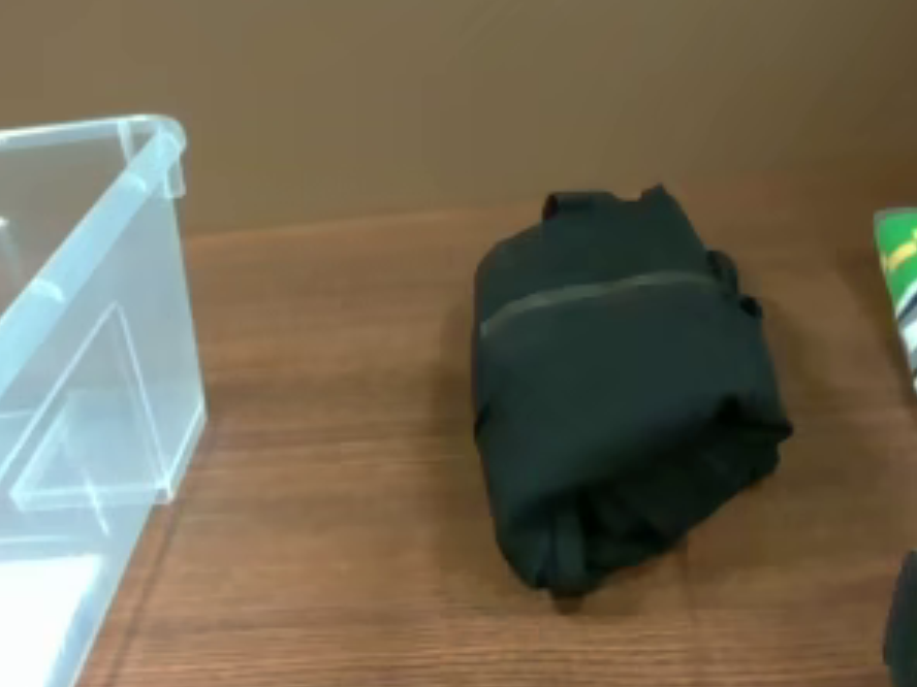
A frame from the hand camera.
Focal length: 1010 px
What is the depth value of the cloth at (630,416)? Answer in meters.

It's roughly 0.319 m from the lens.

width of the cloth at (630,416)? Answer in meters.

I'd put it at 0.105 m.

